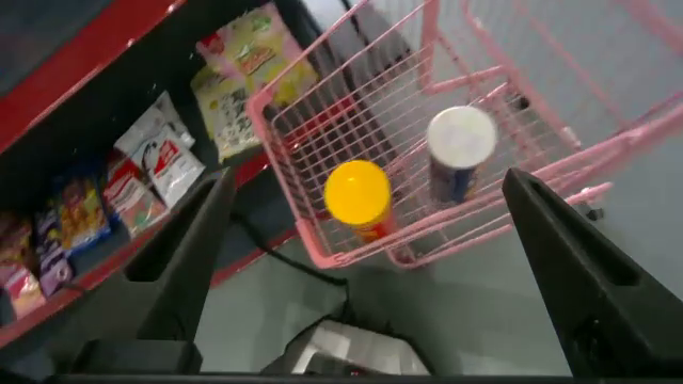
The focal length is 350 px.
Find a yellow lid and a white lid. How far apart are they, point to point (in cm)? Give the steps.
Yellow lid: pixel (358, 192), depth ≈ 35.9 cm
White lid: pixel (460, 141), depth ≈ 35.3 cm
Difference across the image ≈ 11.5 cm
Depth difference = 35.9 - 35.3 = 0.6 cm
Distance = √(difference across the image² + depth difference²) = √(11.5² + 0.6²) = 11.5 cm
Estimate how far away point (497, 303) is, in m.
0.96
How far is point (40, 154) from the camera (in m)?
0.89
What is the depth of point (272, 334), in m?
1.22
